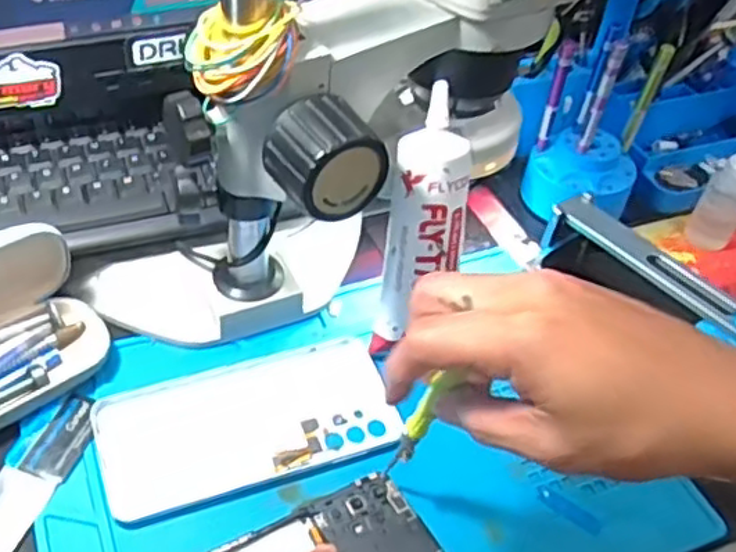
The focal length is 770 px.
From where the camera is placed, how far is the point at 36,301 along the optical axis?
452 mm

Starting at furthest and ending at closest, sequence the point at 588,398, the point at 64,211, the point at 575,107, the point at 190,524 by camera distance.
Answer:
the point at 575,107, the point at 64,211, the point at 190,524, the point at 588,398

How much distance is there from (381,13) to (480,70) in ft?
0.230

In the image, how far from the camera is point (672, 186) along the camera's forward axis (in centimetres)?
60.0

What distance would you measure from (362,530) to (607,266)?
234mm

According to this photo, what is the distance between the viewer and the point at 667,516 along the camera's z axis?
42.9 cm

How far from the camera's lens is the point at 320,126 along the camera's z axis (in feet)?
1.175

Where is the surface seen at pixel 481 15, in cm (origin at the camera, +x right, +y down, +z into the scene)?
(5.6, -12.8, 38.9)

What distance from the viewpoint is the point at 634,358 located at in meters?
0.282

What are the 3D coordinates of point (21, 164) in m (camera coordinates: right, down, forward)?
(-0.225, -0.072, 0.487)

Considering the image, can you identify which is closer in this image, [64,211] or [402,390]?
[402,390]

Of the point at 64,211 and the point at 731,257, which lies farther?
the point at 731,257

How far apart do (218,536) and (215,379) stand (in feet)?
0.304

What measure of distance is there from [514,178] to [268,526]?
1.101 feet

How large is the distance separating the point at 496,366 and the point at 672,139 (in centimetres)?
42.0

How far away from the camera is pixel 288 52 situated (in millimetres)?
353

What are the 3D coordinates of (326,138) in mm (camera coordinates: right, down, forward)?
(-19, -63, 354)

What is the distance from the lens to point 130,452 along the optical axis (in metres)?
0.411

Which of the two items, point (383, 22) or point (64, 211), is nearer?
point (383, 22)

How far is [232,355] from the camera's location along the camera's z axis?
0.469 m

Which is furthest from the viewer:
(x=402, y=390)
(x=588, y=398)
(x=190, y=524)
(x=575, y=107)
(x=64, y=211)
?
(x=575, y=107)

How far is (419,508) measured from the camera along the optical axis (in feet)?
1.347

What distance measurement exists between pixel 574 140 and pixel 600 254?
0.336 feet
